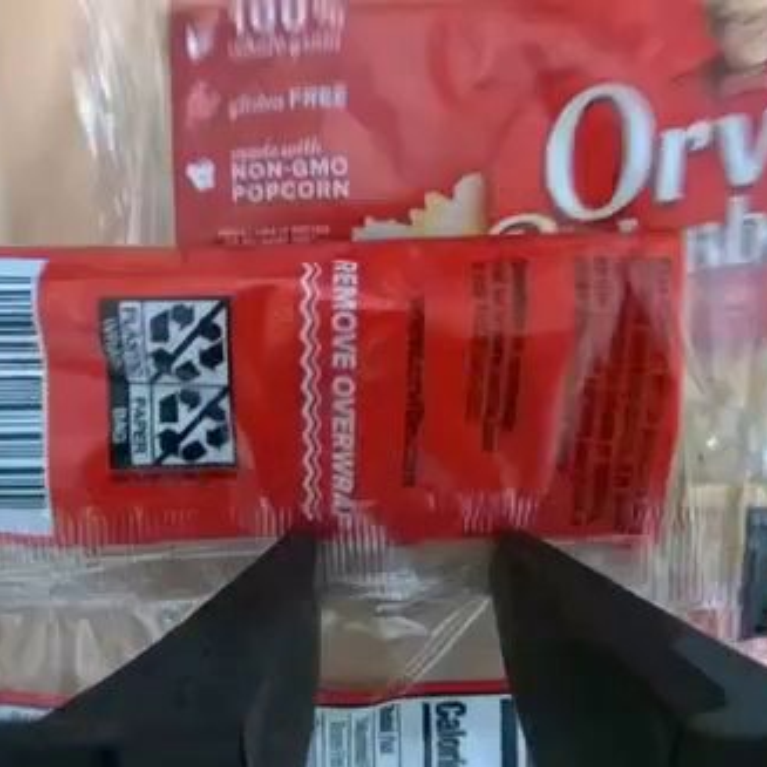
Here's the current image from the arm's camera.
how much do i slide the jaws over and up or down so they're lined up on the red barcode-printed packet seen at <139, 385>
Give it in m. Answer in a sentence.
0.038 m to the left and 0.026 m up should do it.
